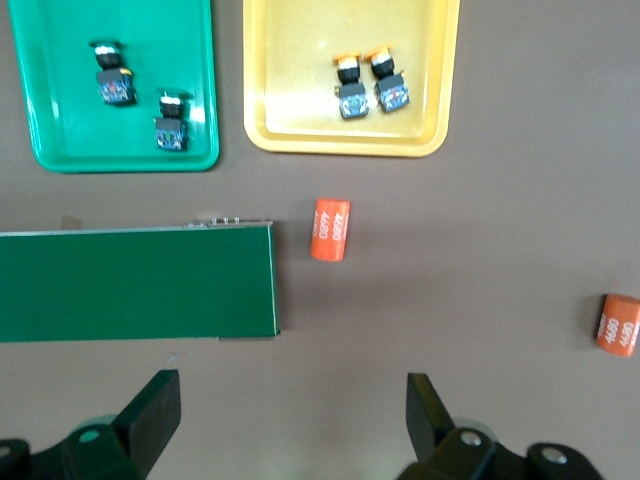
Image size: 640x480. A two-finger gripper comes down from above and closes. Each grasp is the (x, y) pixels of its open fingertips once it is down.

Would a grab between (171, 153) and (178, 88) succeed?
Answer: Yes

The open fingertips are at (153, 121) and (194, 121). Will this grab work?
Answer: Yes

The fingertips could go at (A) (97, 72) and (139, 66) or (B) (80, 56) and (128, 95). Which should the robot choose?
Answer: A

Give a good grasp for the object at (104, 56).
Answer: [[105, 108], [116, 40]]

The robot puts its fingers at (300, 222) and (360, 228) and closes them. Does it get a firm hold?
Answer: Yes

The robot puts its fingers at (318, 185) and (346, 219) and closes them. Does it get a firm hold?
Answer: No

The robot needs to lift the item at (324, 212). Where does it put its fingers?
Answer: [[306, 225], [353, 230]]

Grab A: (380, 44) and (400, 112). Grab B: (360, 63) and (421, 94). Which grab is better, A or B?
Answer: A

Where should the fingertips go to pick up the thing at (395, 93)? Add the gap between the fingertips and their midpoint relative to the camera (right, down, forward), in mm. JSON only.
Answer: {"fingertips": [[373, 46], [395, 114]], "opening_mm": 90, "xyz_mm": [82, -212, 509]}

